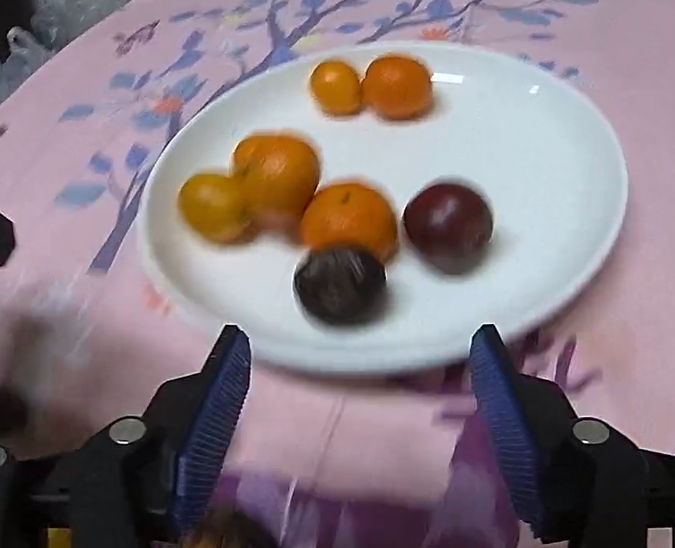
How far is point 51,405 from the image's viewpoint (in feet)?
0.700

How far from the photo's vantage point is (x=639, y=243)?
0.211 metres

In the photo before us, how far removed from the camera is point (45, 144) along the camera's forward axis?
37.7cm

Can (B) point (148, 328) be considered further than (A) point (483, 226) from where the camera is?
Yes

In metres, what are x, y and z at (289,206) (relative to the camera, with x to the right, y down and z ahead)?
(-0.022, -0.030, 0.223)

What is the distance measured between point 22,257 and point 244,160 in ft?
0.593

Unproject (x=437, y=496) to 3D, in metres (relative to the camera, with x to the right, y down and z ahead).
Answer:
(0.035, 0.081, 0.164)

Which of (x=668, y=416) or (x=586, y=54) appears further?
(x=586, y=54)

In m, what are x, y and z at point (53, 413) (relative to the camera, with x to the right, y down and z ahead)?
(-0.140, 0.073, 0.211)

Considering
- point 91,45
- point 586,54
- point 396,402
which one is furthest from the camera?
point 91,45

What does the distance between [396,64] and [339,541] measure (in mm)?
262

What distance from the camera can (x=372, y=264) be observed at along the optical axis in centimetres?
19.5

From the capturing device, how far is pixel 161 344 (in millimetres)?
228

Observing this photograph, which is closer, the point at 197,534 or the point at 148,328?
the point at 197,534

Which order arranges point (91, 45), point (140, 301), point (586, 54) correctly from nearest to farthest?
point (140, 301) → point (586, 54) → point (91, 45)

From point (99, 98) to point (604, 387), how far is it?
461 millimetres

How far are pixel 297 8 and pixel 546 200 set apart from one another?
1.162ft

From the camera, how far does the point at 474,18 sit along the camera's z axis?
38.1 centimetres

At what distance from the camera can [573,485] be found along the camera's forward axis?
6.8cm

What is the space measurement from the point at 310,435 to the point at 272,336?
4.6cm

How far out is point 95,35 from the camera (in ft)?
1.731

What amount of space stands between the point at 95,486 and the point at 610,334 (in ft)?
0.636

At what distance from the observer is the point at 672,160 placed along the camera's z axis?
0.240 m
